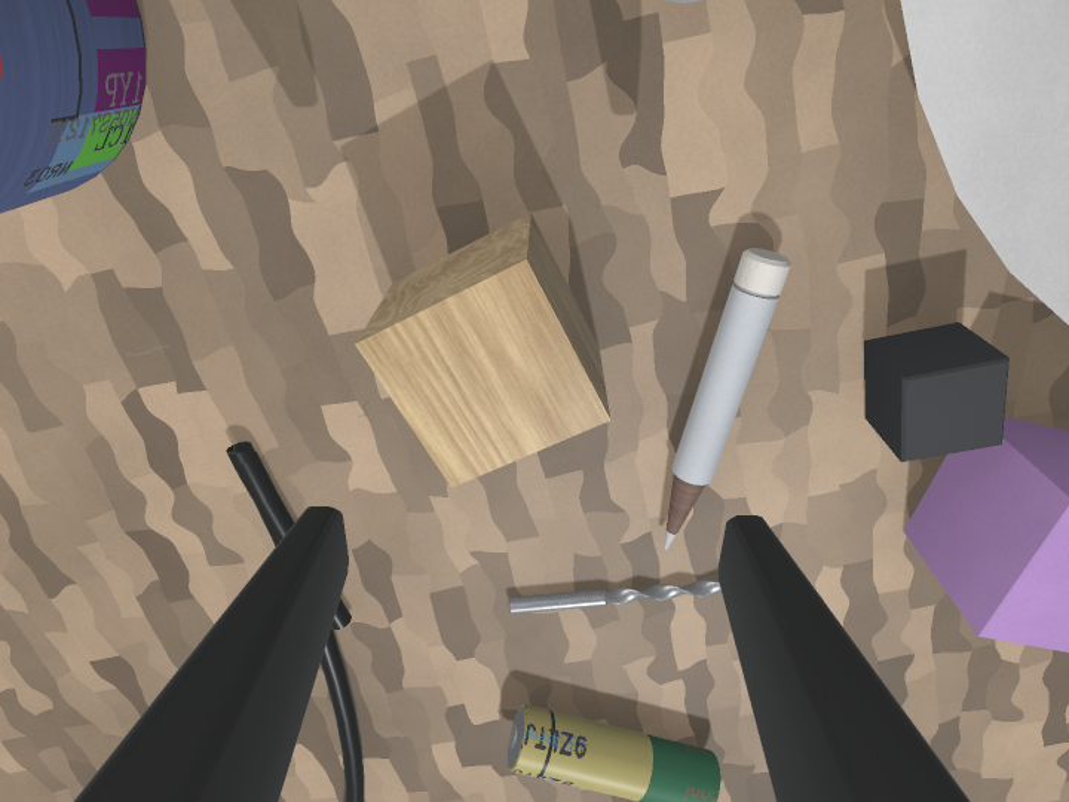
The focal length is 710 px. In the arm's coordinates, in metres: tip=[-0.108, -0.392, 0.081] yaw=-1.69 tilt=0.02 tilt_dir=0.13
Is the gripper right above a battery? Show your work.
Battery: at (610, 759)
Spot straight below the gripper: (537, 425)
Gap right in the image: about 0.026 m
Gap up in the image: about -0.137 m
Image right, in the arm's axes = (cos(yaw), sin(yaw)) = (cos(-1.69), sin(-1.69)) = (-0.119, -0.993)
Image up, in the arm's axes = (-sin(yaw), cos(yaw)) = (0.993, -0.119)
Move = gap right * image right + gap up * image up = 0.026 * (-0.119, -0.993) + (-0.137) * (0.993, -0.119) = (-0.139, -0.010) m
Target = tip + move = (-0.108, -0.392) + (-0.139, -0.010) = (-0.247, -0.402) m
Distance to move = sqrt((-0.139)^2 + (-0.010)^2) = 0.139 m
Lined up (within 0.02 m)? 0.139 >= 0.02, so no
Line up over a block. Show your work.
Block: at (487, 354)
Spot straight below the gripper: (537, 425)
Gap right in the image: about -0.011 m
Gap up in the image: about 0.017 m
Image right, in the arm's axes = (cos(yaw), sin(yaw)) = (cos(-1.69), sin(-1.69)) = (-0.119, -0.993)
Image up, in the arm's axes = (-sin(yaw), cos(yaw)) = (0.993, -0.119)
Move = gap right * image right + gap up * image up = -0.011 * (-0.119, -0.993) + 0.017 * (0.993, -0.119) = (0.018, 0.009) m
Target = tip + move = (-0.108, -0.392) + (0.018, 0.009) = (-0.090, -0.383) m
Distance to move = sqrt(0.018^2 + 0.009^2) = 0.02012 m
Lined up already (within 0.02 m)? 0.02012 >= 0.02, so no
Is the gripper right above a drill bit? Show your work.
Drill bit: at (607, 597)
Spot straight below the gripper: (537, 425)
Gap right in the image: about 0.023 m
Gap up in the image: about -0.079 m
Image right, in the arm's axes = (cos(yaw), sin(yaw)) = (cos(-1.69), sin(-1.69)) = (-0.119, -0.993)
Image up, in the arm's axes = (-sin(yaw), cos(yaw)) = (0.993, -0.119)
Move = gap right * image right + gap up * image up = 0.023 * (-0.119, -0.993) + (-0.079) * (0.993, -0.119) = (-0.081, -0.013) m
Target = tip + move = (-0.108, -0.392) + (-0.081, -0.013) = (-0.189, -0.405) m
Distance to move = sqrt((-0.081)^2 + (-0.013)^2) = 0.082 m
Lined up (within 0.02 m)? 0.082 >= 0.02, so no
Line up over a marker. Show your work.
Marker: at (725, 379)
Spot straight below the gripper: (537, 425)
Gap right in the image: about 0.045 m
Gap up in the image: about -0.001 m
Image right, in the arm's axes = (cos(yaw), sin(yaw)) = (cos(-1.69), sin(-1.69)) = (-0.119, -0.993)
Image up, in the arm's axes = (-sin(yaw), cos(yaw)) = (0.993, -0.119)
Move = gap right * image right + gap up * image up = 0.045 * (-0.119, -0.993) + (-0.001) * (0.993, -0.119) = (-0.006, -0.045) m
Target = tip + move = (-0.108, -0.392) + (-0.006, -0.045) = (-0.114, -0.437) m
Distance to move = sqrt((-0.006)^2 + (-0.045)^2) = 0.045 m
Lined up already (within 0.02 m)? 0.045 >= 0.02, so no
